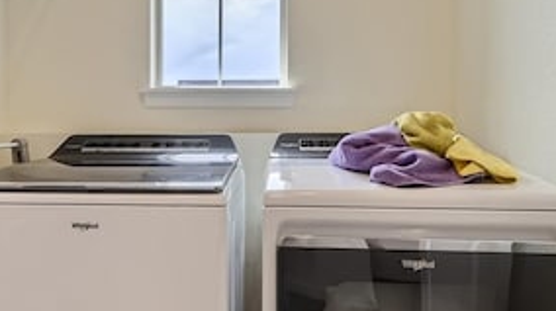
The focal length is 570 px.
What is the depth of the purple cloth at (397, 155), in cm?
142.2
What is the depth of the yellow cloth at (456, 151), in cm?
143.7
